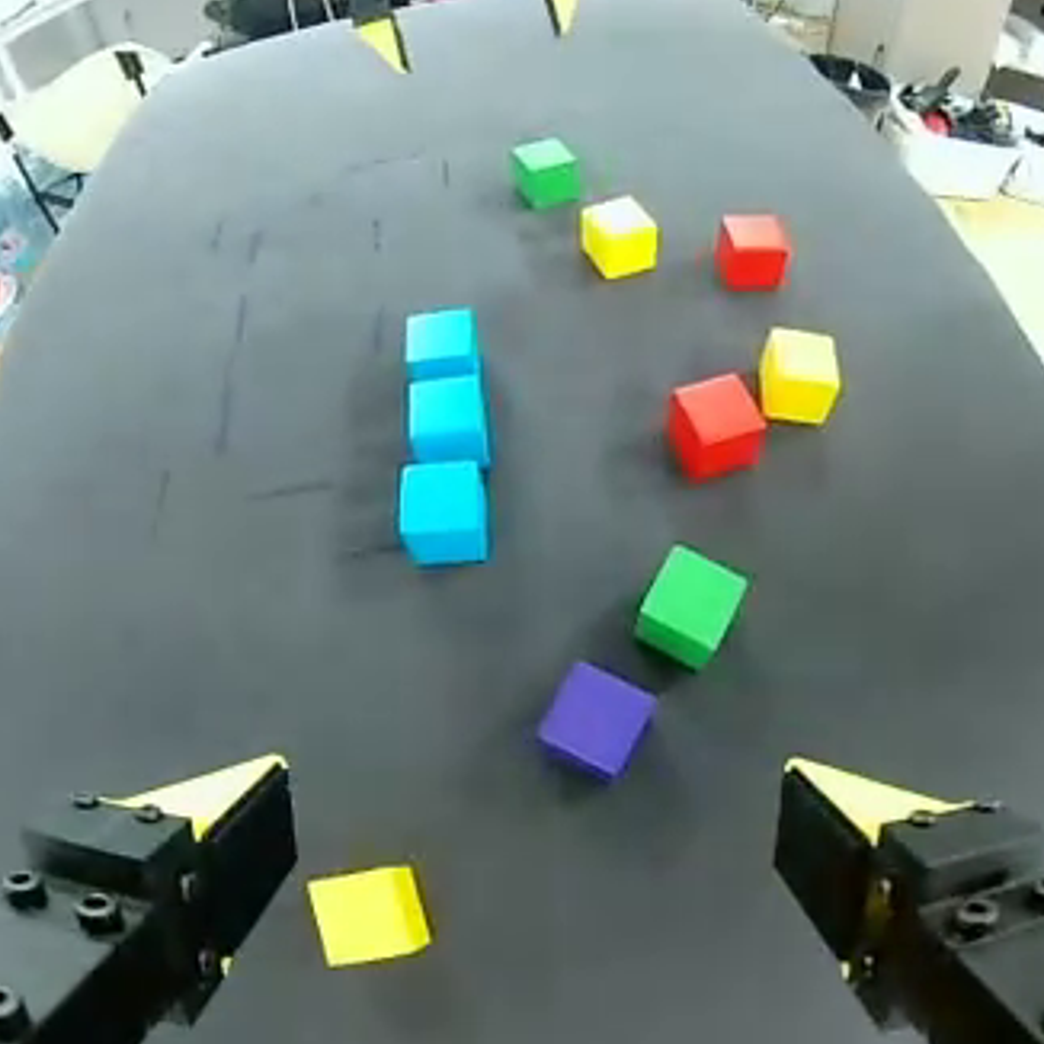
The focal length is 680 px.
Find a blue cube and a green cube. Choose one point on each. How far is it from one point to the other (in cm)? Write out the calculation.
Blue cube: pixel (443, 507), depth ≈ 25.4 cm
Green cube: pixel (690, 603), depth ≈ 23.1 cm
Offset across the image ≈ 9.5 cm
Depth offset = 25.4 − 23.1 = 2.3 cm
Straight-line distance = √(offset across the image² + depth offset²) = √(9.5² + 2.3²) = 9.8 cm
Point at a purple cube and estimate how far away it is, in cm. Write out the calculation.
Location: (600, 715)
Opposite edges: (574, 763), (617, 677)
Size in pixels = √((617 − 574)² + (763 − 677)²) = 96 px
Physical size ≈ 3.2 cm
Depth = focal length × physical size / size in pixels = 680 × 3.2 / 96 = 22.7 cm
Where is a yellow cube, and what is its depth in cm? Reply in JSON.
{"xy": [799, 363], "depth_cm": 27.6}
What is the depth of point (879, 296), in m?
0.336
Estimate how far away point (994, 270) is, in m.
1.401
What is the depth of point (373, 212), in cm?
39.1
